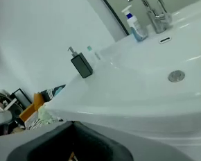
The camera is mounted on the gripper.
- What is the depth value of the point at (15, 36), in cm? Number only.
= 112.1
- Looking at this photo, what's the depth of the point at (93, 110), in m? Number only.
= 0.253
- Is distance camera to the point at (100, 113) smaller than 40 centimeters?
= Yes
